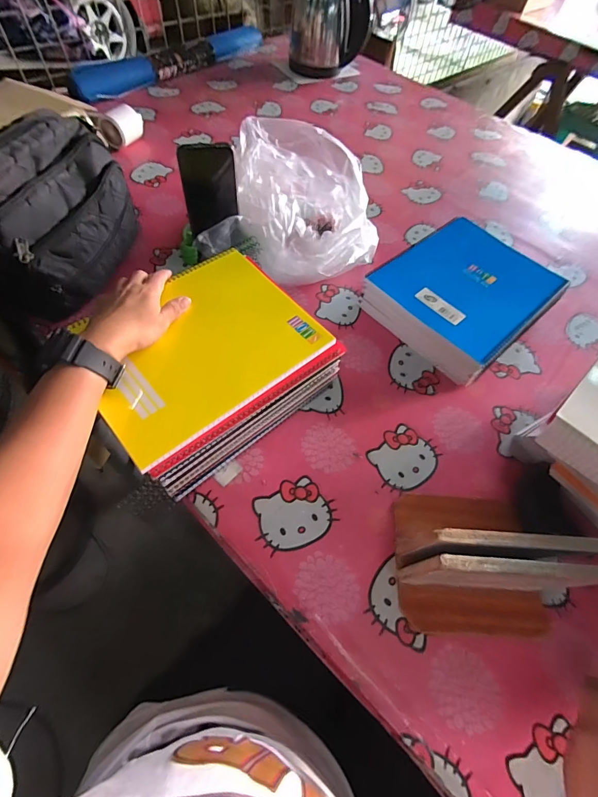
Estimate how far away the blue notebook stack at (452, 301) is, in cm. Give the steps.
Edge pixels: (403, 251), (515, 341)
True span ≈ 22.2 cm
Span in pixels = sqrt((515 - 403)^2 + (341 - 251)^2) = 144 px
Focal length ≈ 360 px
Distance from the camera = focal length * true span / span in pixels = 360 * 22.2 / 144 = 55.5 cm
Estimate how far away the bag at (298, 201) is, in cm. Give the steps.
Edge pixels: (299, 120), (299, 285)
True span ≈ 27.9 cm
Span in pixels = 285 - 120 = 165 px
Distance from the camera = focal length * true span / span in pixels = 360 * 27.9 / 165 = 60.9 cm
